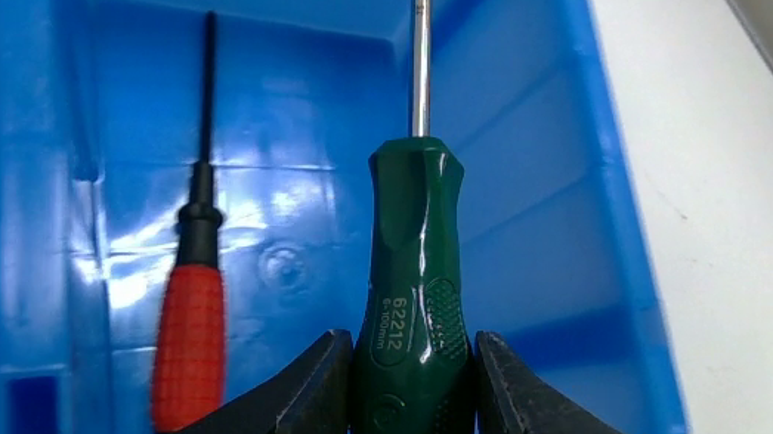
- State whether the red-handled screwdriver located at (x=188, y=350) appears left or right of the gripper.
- Left.
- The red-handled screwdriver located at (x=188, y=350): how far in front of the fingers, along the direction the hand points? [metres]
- 0.015 metres.
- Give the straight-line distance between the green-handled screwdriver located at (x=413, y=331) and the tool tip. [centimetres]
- 2.2 centimetres.
